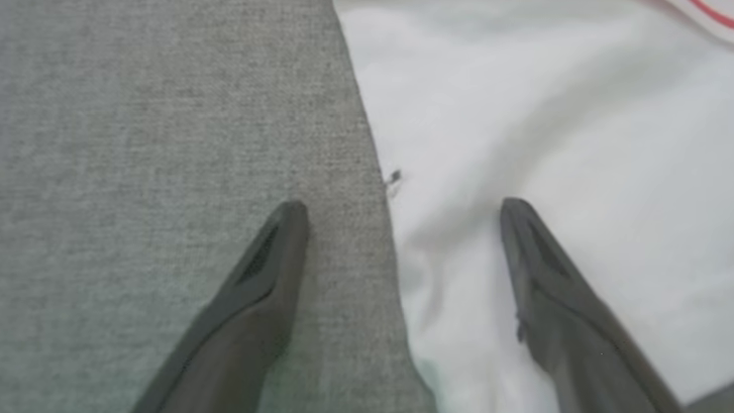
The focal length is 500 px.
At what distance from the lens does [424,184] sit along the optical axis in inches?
3.99

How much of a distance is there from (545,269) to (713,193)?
0.144 ft

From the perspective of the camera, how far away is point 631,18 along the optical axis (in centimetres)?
11.0

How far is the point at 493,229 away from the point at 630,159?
0.114 ft

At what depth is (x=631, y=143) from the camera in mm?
104

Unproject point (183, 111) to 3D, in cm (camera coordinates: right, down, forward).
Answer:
(-4.1, -2.2, 11.4)

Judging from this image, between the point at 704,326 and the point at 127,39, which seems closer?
the point at 704,326

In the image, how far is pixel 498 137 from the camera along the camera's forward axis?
103 mm

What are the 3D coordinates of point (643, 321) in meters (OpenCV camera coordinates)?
(0.051, 0.021, 0.088)

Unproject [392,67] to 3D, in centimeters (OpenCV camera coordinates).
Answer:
(0.6, -3.3, 11.6)

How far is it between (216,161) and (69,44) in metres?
0.052

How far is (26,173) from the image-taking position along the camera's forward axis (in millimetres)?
107

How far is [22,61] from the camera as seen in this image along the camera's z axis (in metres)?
0.120

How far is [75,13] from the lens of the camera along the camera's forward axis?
127mm

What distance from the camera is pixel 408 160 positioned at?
0.106m

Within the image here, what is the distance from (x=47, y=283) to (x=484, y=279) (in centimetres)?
8.3

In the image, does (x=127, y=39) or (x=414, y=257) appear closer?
(x=414, y=257)

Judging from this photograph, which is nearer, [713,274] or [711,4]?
[713,274]

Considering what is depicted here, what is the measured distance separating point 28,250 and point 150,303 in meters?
0.027

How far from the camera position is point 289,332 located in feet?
0.287

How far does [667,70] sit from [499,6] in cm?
4.3
